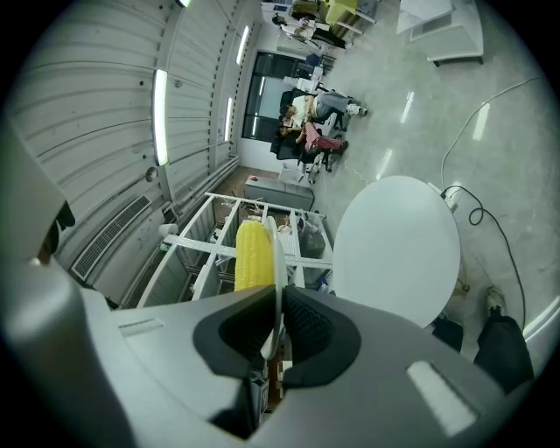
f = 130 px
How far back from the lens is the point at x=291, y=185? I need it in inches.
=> 109.4 inches
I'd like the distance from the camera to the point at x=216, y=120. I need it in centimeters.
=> 239.3 centimeters
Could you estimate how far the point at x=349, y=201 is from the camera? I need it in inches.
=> 62.5 inches
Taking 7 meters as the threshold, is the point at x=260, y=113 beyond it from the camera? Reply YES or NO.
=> NO
